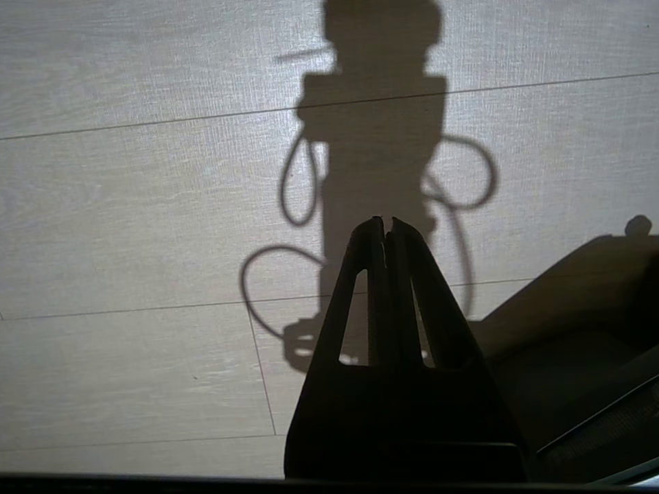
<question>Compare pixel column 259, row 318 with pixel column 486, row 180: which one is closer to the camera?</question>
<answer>The nearer one is pixel column 486, row 180.</answer>
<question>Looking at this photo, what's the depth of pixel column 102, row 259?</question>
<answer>48.8 cm or so.</answer>
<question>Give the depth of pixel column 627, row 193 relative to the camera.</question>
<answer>That's 42.6 cm.</answer>
